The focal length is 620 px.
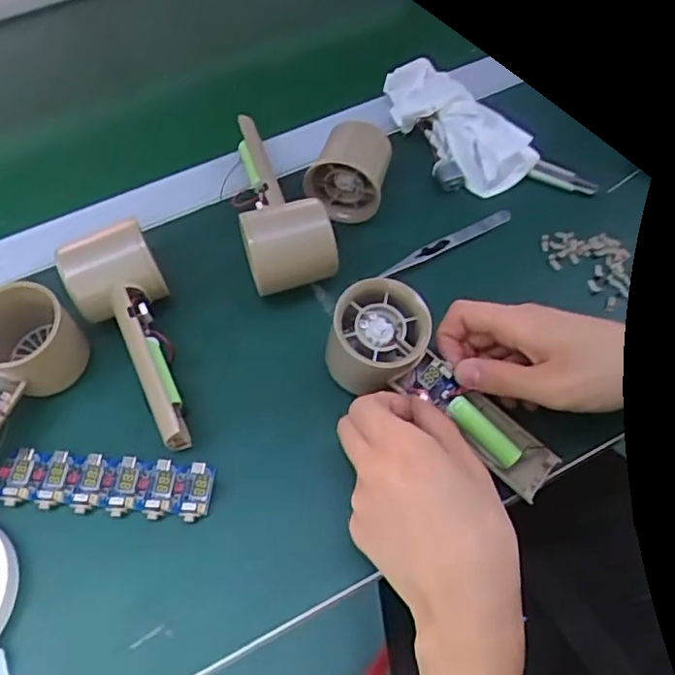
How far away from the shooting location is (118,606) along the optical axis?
342mm

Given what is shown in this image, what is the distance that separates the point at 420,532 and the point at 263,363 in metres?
0.177

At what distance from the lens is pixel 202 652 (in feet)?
1.086

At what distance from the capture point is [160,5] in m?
0.737

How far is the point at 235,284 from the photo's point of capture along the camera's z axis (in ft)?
1.451

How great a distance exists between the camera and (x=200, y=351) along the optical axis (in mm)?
418

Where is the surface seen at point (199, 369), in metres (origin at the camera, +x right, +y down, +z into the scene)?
(-0.092, 0.022, 0.413)

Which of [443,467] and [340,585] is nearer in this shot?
[443,467]

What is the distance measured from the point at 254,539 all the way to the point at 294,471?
1.84 inches

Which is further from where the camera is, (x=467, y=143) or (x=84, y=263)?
(x=467, y=143)

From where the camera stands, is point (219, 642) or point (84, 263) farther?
point (84, 263)

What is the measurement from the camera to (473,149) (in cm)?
48.3

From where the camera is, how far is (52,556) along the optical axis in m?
0.356

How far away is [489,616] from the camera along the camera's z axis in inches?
10.84

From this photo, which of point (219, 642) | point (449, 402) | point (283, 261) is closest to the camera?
point (219, 642)

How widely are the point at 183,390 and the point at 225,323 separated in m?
0.056

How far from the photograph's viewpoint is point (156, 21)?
781 millimetres

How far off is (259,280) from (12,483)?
19.3 cm

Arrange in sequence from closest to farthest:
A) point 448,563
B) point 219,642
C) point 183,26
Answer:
point 448,563 → point 219,642 → point 183,26

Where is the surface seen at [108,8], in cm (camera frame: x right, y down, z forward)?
(-25.1, -36.1, 68.2)

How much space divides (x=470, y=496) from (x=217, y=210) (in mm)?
293

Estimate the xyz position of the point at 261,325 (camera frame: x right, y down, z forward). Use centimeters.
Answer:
(-5.3, -0.8, 43.3)

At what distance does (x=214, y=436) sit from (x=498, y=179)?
28.3cm
